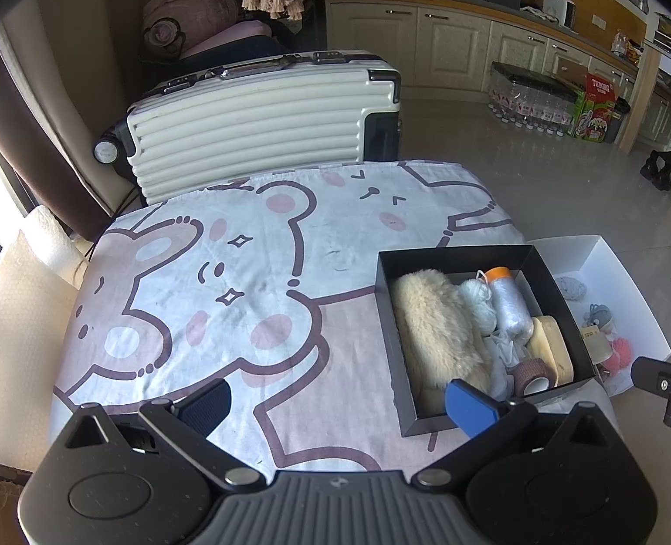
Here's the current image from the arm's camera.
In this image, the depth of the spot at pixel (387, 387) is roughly 30.6 cm.
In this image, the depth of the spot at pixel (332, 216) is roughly 47.9 cm.
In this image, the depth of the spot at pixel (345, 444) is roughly 26.9 cm.
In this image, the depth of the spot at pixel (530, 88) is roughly 103.0 cm.
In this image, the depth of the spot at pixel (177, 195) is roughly 54.4 cm.
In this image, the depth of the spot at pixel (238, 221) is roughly 48.2 cm.
